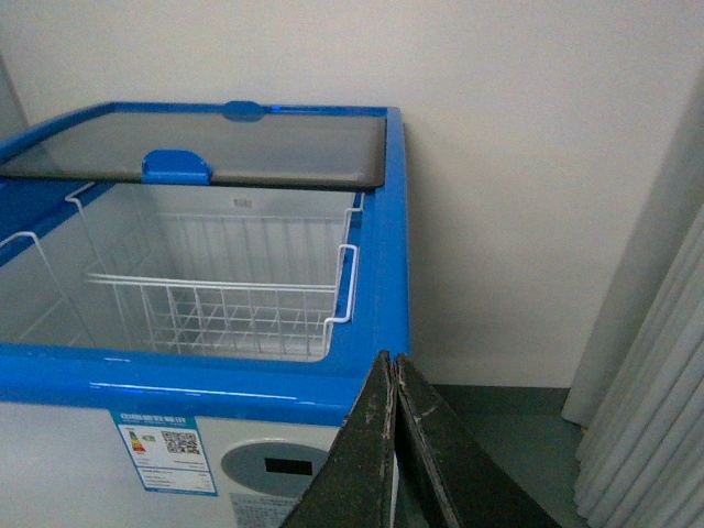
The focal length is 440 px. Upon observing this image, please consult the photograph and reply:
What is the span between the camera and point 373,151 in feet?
1.94

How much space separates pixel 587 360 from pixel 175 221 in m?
0.95

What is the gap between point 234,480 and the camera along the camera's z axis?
35.3cm

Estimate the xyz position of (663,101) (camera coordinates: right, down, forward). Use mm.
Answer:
(498, -269, 693)

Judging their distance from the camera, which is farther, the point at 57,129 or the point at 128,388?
the point at 57,129

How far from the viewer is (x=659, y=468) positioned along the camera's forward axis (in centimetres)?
71.6

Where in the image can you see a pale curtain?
(660, 364)

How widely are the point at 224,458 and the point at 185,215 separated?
584mm

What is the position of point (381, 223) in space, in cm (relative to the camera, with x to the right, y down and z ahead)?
(2.8, -4.5, 43.1)

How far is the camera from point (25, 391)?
0.31 metres

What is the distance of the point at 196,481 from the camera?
359 millimetres

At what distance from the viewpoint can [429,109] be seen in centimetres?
74.6

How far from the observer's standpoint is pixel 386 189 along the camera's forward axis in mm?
489

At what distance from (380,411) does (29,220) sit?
648 mm

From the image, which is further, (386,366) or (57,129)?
(57,129)

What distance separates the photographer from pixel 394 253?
0.38 m

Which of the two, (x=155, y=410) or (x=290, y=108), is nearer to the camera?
(x=155, y=410)

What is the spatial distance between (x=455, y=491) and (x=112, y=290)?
2.434ft
